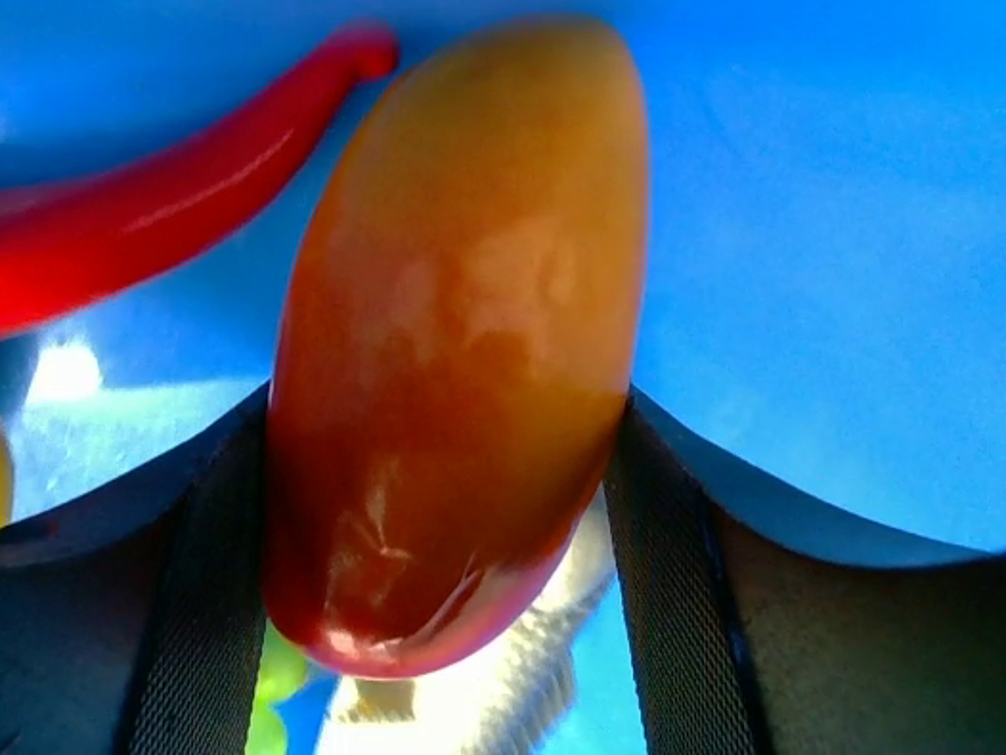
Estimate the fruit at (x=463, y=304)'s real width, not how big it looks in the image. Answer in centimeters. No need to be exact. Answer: The span of the fruit at (x=463, y=304) from edge to edge is 5 centimeters.
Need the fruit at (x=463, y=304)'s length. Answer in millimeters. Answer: The real-world length of the fruit at (x=463, y=304) comes to approximately 99 millimeters.
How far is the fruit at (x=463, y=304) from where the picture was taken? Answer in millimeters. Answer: Measured from the camera, the fruit at (x=463, y=304) is 98 millimeters away.
